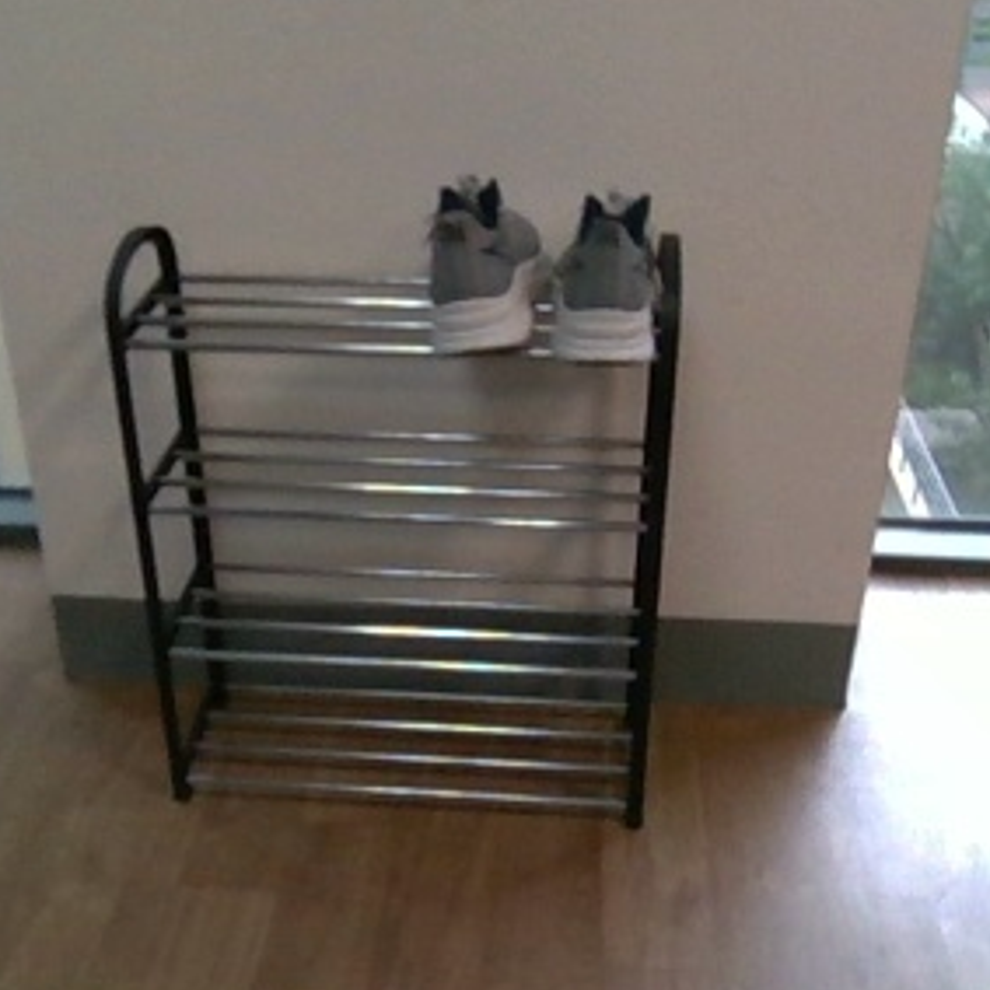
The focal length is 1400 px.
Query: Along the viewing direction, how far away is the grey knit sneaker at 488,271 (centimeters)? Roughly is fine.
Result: 120cm
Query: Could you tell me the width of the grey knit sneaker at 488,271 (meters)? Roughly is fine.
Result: 0.10m
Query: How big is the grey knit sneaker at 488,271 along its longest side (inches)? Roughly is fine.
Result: 6in
